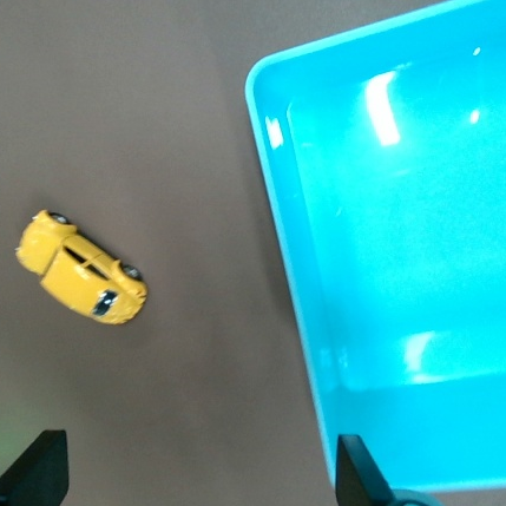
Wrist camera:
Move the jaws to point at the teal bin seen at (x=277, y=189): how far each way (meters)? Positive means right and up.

(0.035, 0.107)

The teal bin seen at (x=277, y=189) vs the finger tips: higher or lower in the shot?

higher

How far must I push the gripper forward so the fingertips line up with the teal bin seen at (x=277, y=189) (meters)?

0.088

